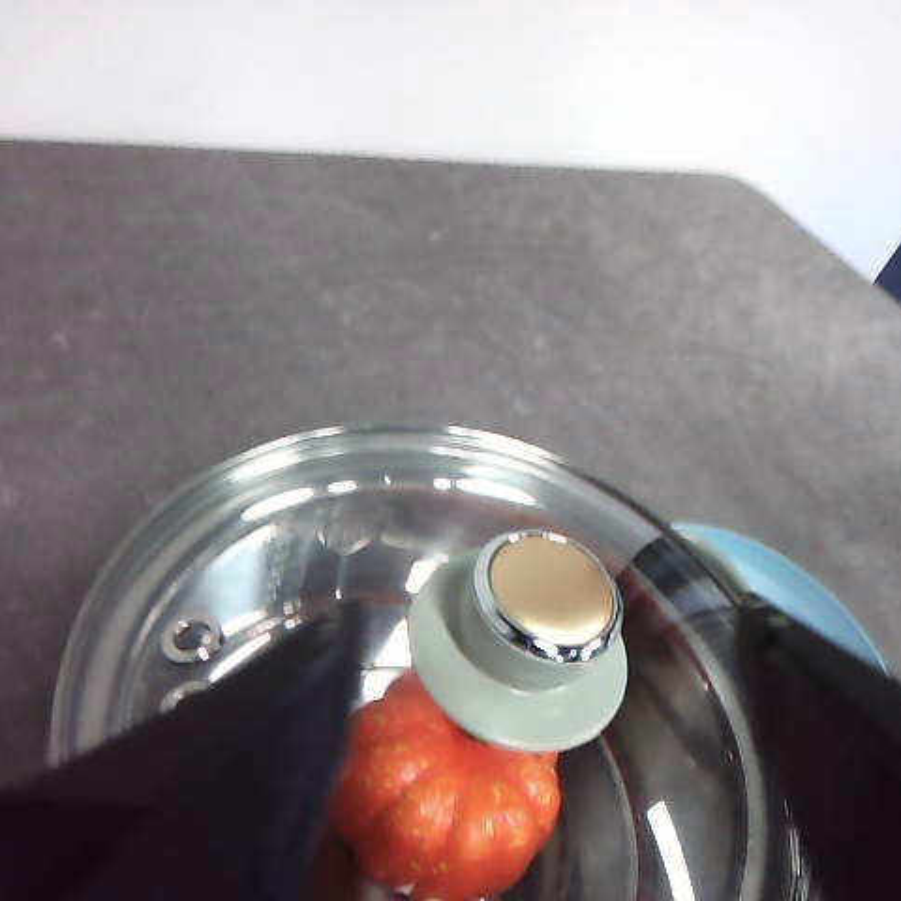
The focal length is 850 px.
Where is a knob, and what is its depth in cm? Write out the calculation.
Location: (539, 629)
Edge pixels: (509, 533), (525, 748)
Span in the image = √((525 − 509)² + (748 − 533)²) = 216 px
Physical span ≈ 6.0 cm
Distance from the camera = focal length × physical span / span in the image = 850 × 6.0 / 216 = 23.6 cm
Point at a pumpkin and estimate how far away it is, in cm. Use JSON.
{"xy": [447, 798], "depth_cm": 27.7}
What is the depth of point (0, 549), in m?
0.395
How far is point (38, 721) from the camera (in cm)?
34.8
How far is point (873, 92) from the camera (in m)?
1.169
